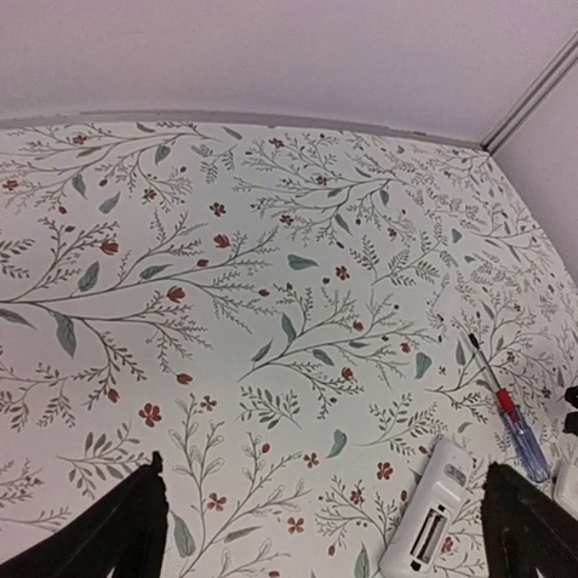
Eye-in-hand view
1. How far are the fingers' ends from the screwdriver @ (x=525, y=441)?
My estimate: 0.390 m.
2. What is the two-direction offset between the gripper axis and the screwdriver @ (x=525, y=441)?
Move the gripper 0.219 m right and 0.239 m down.
